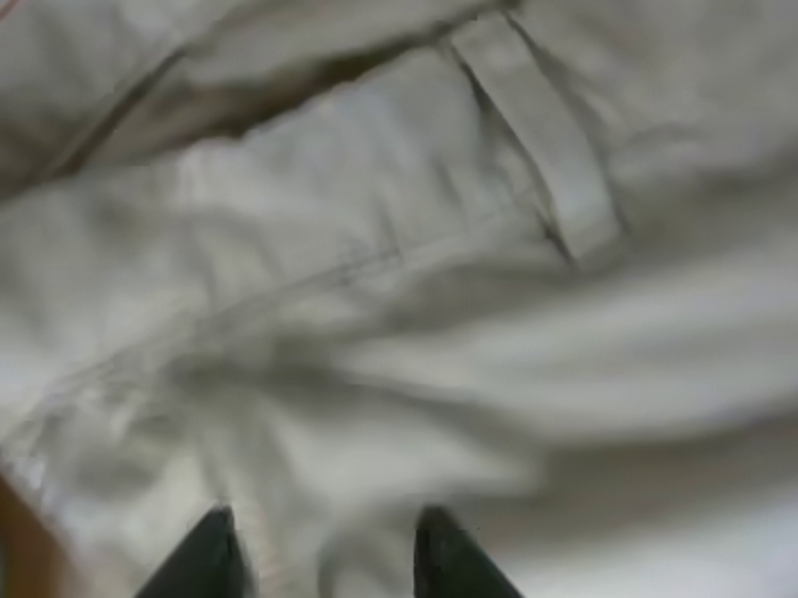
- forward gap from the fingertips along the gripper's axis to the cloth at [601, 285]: 81 mm.
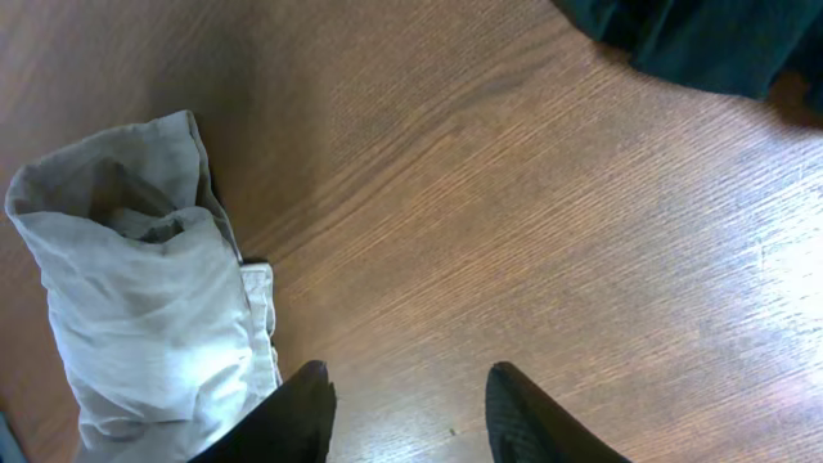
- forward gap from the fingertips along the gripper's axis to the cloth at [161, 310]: 161 mm.
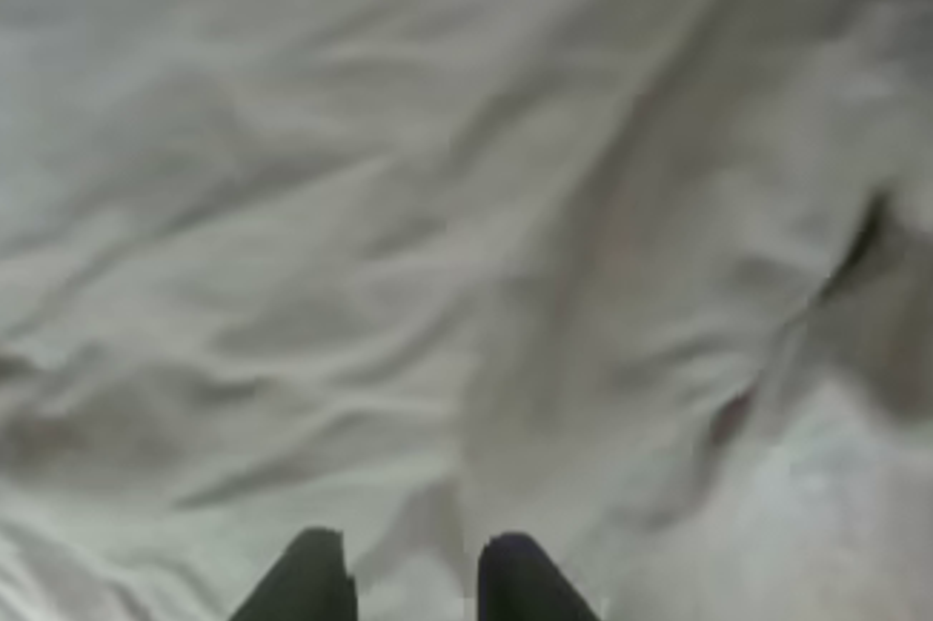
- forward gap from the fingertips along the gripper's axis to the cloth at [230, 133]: 93 mm.
